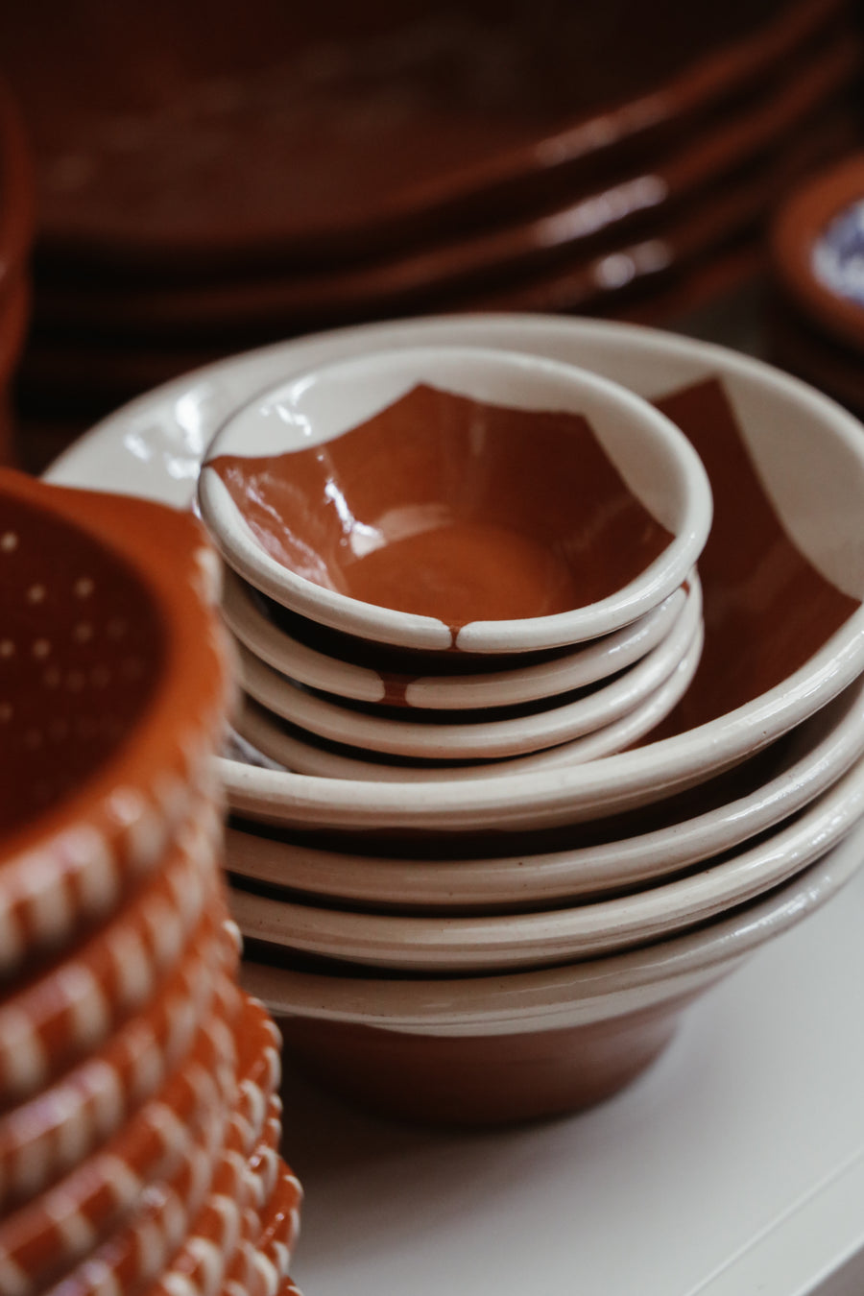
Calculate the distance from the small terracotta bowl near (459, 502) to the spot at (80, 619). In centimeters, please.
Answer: around 16.2 cm
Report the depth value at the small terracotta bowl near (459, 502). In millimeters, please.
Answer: around 510 mm
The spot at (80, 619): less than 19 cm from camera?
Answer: no
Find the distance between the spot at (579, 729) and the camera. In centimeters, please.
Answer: around 44.1 cm
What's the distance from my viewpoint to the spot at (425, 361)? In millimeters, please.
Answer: around 509 mm
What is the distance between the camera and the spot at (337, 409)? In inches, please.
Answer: around 19.8 in
